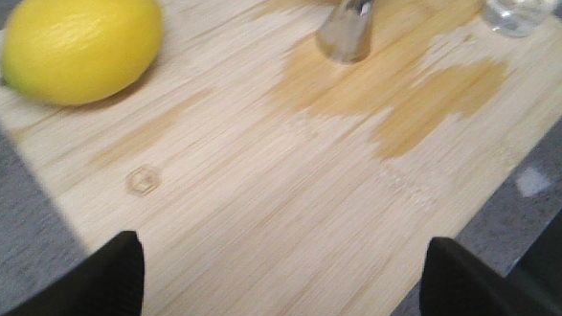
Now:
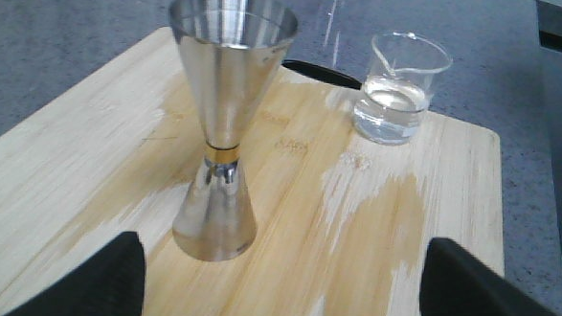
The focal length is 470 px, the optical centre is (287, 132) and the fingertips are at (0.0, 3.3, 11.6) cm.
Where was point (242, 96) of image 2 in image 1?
out of view
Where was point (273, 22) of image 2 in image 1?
out of view
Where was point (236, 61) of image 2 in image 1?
out of view
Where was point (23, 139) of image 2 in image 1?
out of view
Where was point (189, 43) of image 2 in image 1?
out of view
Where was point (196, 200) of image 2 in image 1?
[336, 18]
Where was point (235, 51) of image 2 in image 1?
out of view
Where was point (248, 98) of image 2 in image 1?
out of view
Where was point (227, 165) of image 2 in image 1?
out of view
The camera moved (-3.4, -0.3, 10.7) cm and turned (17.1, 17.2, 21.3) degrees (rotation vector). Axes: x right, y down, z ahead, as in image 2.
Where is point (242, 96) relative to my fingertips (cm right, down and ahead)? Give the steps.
Same point in image 1: out of view, so can't triangulate
Depth by eye: about 17.0 cm
Right of the camera = (x - centre x) * depth / focal length = (242 - 287) * 17.0 / 470 = -1.6 cm
Down from the camera = (y - centre y) * depth / focal length = (96 - 132) * 17.0 / 470 = -1.3 cm
Offset = (right, down, depth) - fingertips = (-1.6, -1.3, 17.0) - (0.0, 3.3, 11.6) = (-1.6, -4.6, 5.4) cm
Is that point where the fingertips would close? no
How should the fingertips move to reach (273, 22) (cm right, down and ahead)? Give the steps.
Same point in image 1: out of view, so can't triangulate
Depth by eye: about 17.5 cm
Right of the camera = (x - centre x) * depth / focal length = (273 - 287) * 17.5 / 470 = -0.5 cm
Down from the camera = (y - centre y) * depth / focal length = (22 - 132) * 17.5 / 470 = -4.1 cm
Offset = (right, down, depth) - fingertips = (-0.5, -4.1, 17.5) - (0.0, 3.3, 11.6) = (-0.5, -7.4, 5.9) cm
Is that point where the fingertips would close? no
